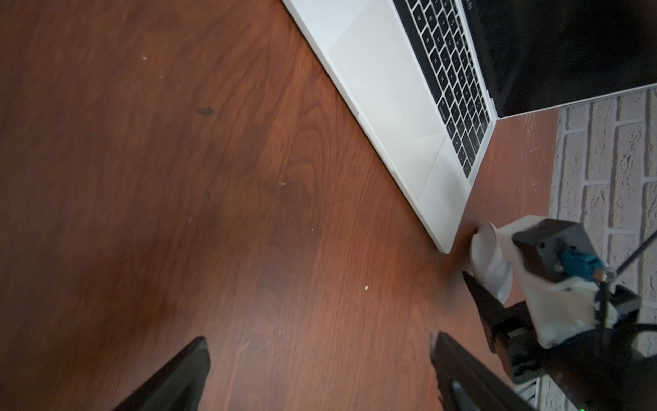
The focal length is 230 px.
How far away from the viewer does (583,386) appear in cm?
17.2

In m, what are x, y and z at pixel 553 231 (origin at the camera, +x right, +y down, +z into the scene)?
(0.169, 0.014, 0.169)

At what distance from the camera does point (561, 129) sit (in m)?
0.680

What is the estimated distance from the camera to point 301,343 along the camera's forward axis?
0.151 meters

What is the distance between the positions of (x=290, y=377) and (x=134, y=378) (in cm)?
8.3

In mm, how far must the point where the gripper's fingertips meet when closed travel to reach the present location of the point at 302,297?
56

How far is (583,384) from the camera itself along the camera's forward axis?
0.172 metres

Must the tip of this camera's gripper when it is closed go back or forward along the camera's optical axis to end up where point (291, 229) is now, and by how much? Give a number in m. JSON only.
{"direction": "forward", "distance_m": 0.047}

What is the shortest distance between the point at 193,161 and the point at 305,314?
108 mm

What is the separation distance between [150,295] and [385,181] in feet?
0.552

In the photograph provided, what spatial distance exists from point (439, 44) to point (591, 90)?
0.608 ft

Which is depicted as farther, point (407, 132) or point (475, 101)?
point (475, 101)

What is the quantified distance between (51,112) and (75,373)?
0.092 m

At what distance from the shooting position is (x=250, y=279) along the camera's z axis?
5.06 inches

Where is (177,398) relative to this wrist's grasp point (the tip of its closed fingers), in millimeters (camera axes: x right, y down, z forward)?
(-47, 6, -22)

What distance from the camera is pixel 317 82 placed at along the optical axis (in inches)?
5.84

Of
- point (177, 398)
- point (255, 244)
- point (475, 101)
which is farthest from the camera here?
point (475, 101)

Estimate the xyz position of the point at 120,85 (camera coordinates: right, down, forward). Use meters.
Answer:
(-0.082, -0.047, 0.093)

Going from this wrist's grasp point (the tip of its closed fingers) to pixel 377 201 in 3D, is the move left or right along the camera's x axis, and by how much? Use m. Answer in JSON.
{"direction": "right", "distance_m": 0.043}

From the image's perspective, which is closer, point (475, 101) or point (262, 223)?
point (262, 223)

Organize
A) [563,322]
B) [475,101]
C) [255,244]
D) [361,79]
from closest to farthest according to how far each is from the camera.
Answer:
[255,244]
[361,79]
[563,322]
[475,101]

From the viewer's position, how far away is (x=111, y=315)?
94 mm

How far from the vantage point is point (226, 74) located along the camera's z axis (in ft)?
0.380

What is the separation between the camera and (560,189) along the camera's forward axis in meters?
0.640

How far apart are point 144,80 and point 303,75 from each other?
8.1cm

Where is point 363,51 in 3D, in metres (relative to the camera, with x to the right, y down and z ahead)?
(0.028, -0.106, 0.164)
